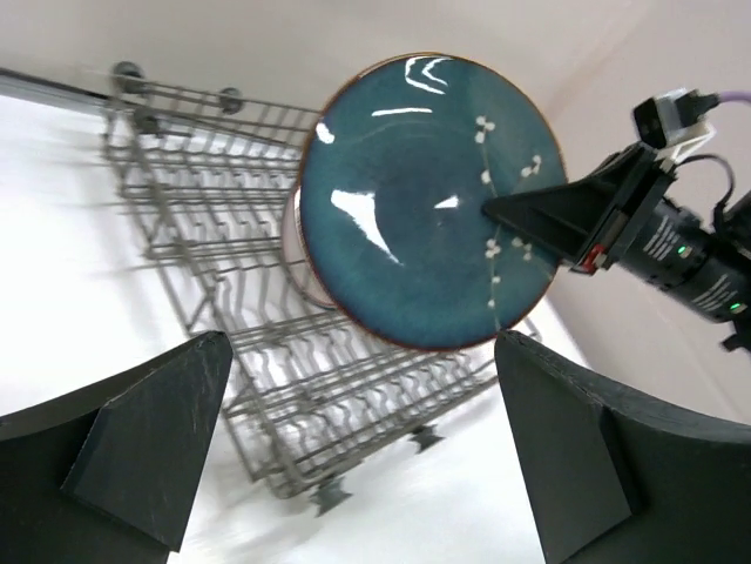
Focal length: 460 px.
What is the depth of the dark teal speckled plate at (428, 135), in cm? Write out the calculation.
True size ≈ 21.0 cm
Opposite edges: (414, 347), (446, 56)
Size in the image = √((446 − 414)² + (347 − 56)²) = 293 px
Depth = focal length × true size ÷ size in the image = 460 × 21.0 ÷ 293 = 33.0 cm
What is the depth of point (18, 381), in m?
0.341
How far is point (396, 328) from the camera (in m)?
0.336
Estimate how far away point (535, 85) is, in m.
0.869
